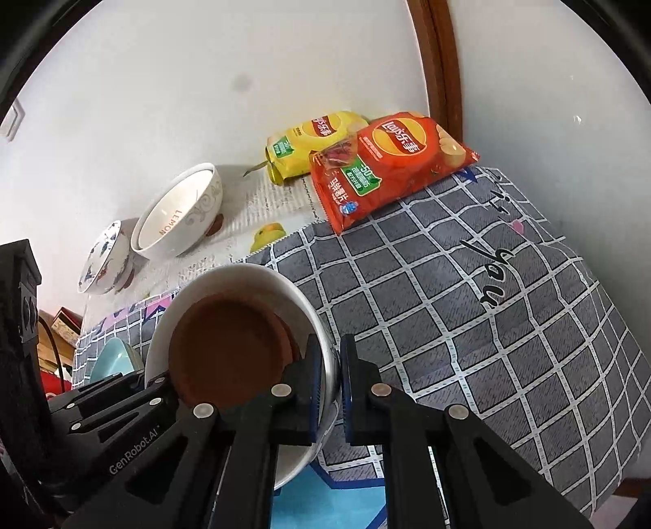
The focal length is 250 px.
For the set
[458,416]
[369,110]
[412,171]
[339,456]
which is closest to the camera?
[458,416]

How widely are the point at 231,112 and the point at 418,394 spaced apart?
0.487 meters

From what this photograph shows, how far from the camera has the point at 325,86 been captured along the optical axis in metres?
0.355

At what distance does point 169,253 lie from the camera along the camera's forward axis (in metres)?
0.320

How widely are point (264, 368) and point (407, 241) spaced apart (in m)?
0.191

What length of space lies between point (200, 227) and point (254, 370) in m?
0.280

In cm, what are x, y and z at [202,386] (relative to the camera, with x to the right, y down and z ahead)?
(-7.0, 6.0, 11.5)

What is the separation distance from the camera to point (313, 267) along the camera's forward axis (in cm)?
26.4

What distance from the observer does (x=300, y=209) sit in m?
0.323

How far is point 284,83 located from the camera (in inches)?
13.16

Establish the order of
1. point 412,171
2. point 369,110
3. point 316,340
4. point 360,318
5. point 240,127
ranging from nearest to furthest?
point 316,340
point 360,318
point 412,171
point 240,127
point 369,110

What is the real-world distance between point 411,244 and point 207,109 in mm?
407

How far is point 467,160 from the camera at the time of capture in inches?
9.75

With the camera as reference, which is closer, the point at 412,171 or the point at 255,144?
the point at 412,171

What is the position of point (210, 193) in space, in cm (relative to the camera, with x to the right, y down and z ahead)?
(-17.4, -12.2, 31.8)

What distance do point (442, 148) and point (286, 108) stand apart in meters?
0.293

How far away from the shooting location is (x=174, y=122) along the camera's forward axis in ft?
1.052

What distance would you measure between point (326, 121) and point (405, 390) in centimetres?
38.1

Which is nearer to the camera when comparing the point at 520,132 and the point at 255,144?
the point at 520,132

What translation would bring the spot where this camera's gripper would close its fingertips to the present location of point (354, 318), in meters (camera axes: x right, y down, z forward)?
(0.020, 0.000, 0.091)

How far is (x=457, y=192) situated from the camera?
0.267m

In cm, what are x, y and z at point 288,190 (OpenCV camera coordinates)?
(-6.4, -13.0, 35.7)

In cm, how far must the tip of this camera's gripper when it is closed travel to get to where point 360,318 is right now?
9.4

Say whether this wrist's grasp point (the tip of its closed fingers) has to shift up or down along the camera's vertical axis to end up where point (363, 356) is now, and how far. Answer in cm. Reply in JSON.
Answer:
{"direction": "down", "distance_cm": 2.9}

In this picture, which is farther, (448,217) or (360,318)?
(448,217)

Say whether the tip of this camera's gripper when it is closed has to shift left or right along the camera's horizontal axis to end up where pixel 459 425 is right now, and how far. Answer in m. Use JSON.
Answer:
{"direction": "right", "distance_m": 0.038}

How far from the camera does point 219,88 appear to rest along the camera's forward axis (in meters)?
0.306
